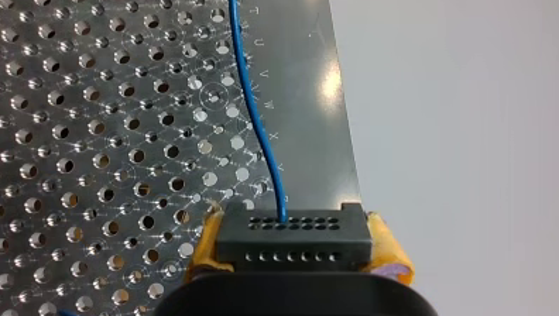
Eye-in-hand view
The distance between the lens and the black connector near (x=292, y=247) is 4.2 in.
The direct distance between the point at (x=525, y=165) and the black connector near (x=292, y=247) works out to 9.8 in.
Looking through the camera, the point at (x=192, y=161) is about 10.1 in away.
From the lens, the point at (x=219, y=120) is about 10.3 in away.
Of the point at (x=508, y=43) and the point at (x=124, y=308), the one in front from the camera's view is the point at (x=124, y=308).
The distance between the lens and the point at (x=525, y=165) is 11.5 in.
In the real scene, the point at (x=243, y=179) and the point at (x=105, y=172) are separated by 3.2 in, point to point.
